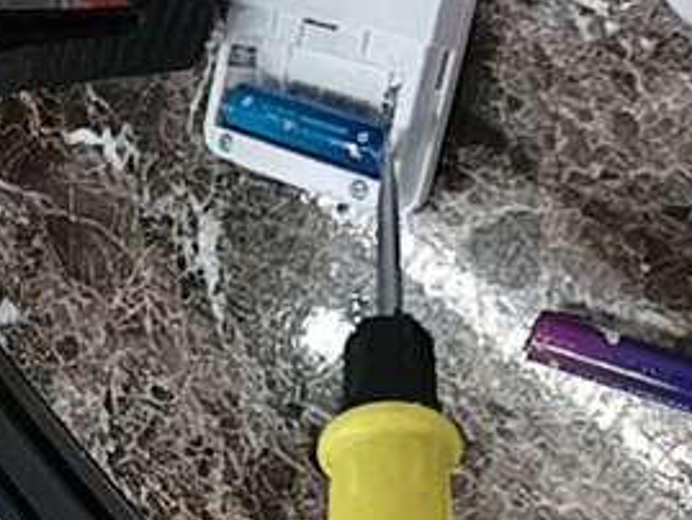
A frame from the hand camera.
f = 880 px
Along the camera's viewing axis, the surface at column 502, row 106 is 0.169 m out.
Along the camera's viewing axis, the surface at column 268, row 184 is 0.203 m out.
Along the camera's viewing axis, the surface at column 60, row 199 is 0.247 m out.
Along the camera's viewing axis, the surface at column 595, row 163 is 0.161 m out.
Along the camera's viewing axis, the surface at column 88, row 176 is 0.239 m out.
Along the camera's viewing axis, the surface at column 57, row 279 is 0.251 m out.
